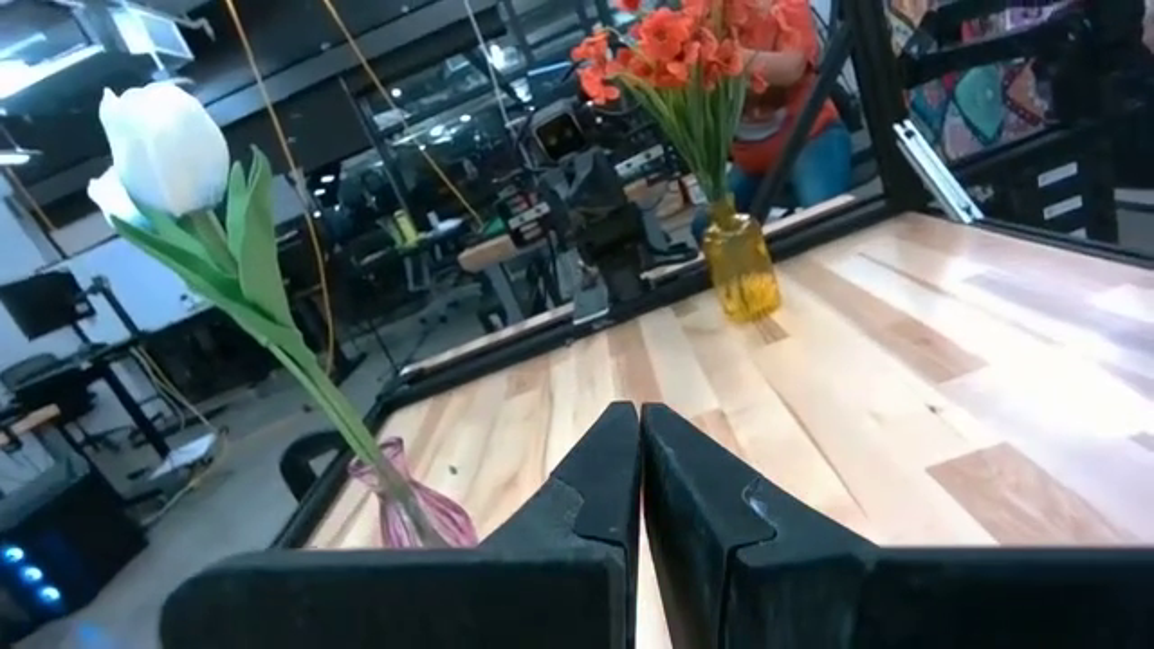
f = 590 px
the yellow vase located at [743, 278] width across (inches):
2.3
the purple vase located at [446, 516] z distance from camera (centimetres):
38.7
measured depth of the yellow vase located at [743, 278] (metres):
0.598
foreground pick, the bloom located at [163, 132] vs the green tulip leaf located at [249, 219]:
bloom
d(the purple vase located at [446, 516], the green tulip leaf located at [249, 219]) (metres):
0.230
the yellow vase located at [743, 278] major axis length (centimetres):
12.6
